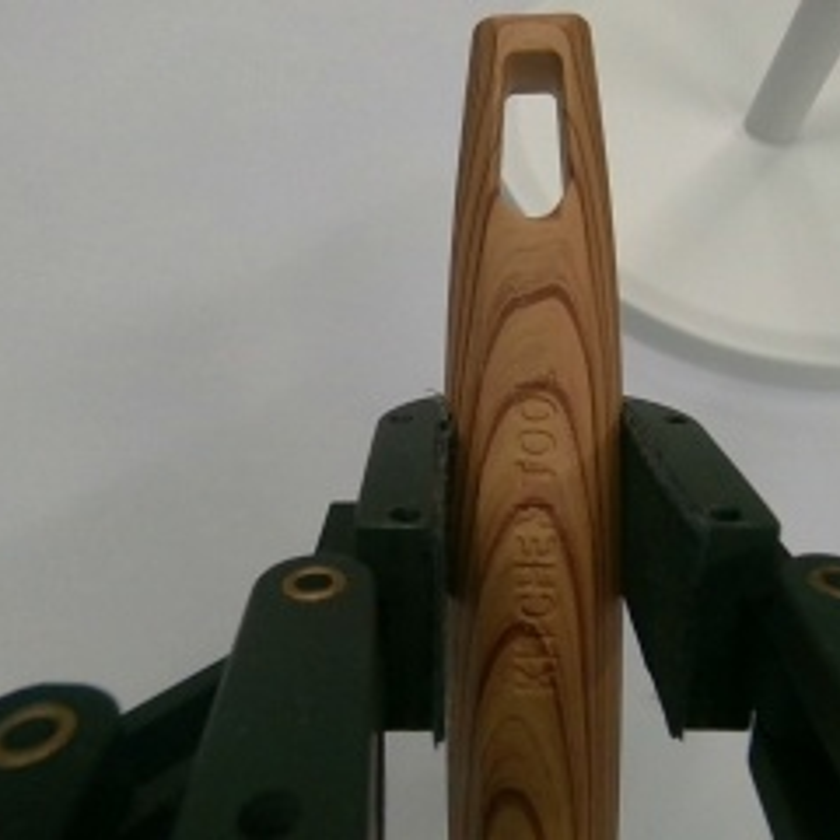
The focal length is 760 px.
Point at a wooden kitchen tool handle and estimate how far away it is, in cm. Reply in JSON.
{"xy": [530, 337], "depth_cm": 9.4}
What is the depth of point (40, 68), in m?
0.285
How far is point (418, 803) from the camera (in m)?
0.167
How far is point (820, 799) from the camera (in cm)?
6.3
